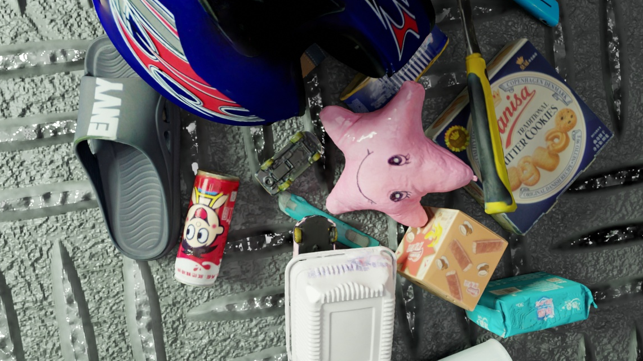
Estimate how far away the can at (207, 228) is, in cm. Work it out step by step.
Edge pixels: (219, 174), (192, 285)
True span: about 13.7 cm
Span in pixels = sqrt((219 - 192)^2 + (285 - 174)^2) = 114 px
Focal length: about 520 px
Depth = focal length * true span / span in pixels = 520 * 13.7 / 114 = 62.5 cm
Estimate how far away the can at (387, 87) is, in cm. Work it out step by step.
Edge pixels: (344, 103), (448, 39)
True span: about 14.9 cm
Span in pixels = sqrt((448 - 344)^2 + (103 - 39)^2) = 122 px
Depth = focal length * true span / span in pixels = 520 * 14.9 / 122 = 63.5 cm
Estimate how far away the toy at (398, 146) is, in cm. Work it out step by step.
Edge pixels: (337, 180), (477, 179)
True span: about 16.0 cm
Span in pixels = sqrt((477 - 337)^2 + (180 - 179)^2) = 140 px
Depth = focal length * true span / span in pixels = 520 * 16.0 / 140 = 59.4 cm
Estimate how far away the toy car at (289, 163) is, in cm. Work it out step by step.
Edge pixels: (262, 187), (317, 137)
True span: about 9.1 cm
Span in pixels = sqrt((317 - 262)^2 + (187 - 137)^2) = 74 px
Depth = focal length * true span / span in pixels = 520 * 9.1 / 74 = 63.9 cm
